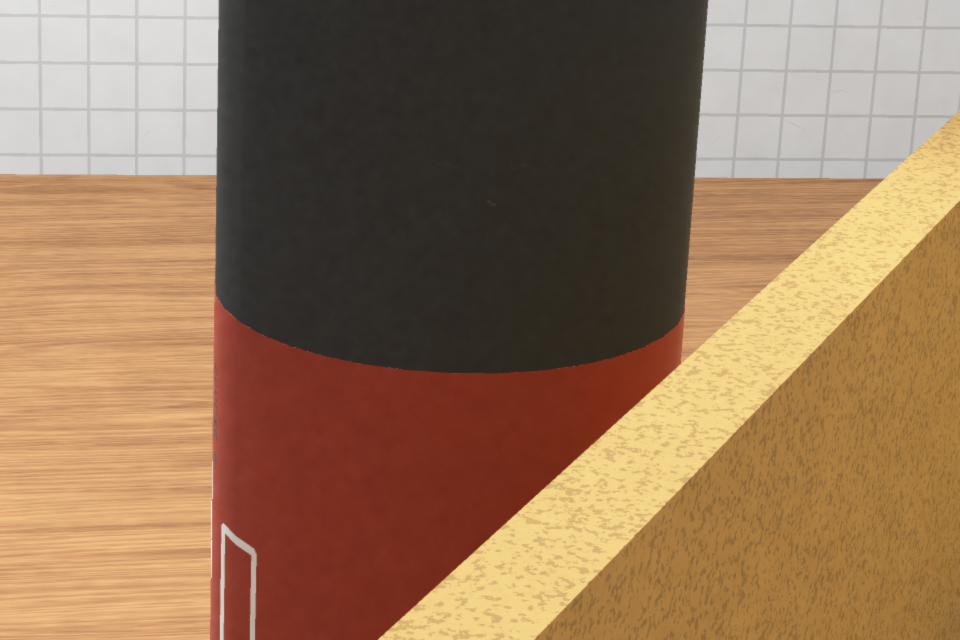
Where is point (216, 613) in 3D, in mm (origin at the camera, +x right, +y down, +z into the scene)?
(-50, 56, 497)

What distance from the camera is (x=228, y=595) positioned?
488mm

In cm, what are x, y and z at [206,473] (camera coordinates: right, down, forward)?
(-24.4, 13.7, 233.1)

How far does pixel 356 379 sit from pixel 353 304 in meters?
0.014

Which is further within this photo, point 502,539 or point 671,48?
point 671,48

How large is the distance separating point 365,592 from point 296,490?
0.022 metres

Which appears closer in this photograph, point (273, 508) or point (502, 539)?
point (502, 539)

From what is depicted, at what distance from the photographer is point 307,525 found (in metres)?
0.465

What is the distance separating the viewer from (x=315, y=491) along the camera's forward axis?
0.462 meters

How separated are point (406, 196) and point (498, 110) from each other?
21 mm

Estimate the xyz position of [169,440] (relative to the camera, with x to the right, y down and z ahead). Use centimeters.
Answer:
(-28.6, 11.1, 239.9)

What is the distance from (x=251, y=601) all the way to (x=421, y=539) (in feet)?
0.134

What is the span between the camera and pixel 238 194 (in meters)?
0.460

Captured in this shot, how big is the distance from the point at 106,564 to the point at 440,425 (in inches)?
68.12

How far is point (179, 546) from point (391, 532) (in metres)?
1.748

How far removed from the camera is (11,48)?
3.107 metres

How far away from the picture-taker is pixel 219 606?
49.3 cm

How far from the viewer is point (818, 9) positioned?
10.589ft

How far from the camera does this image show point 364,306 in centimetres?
44.6

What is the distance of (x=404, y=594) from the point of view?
1.517 feet
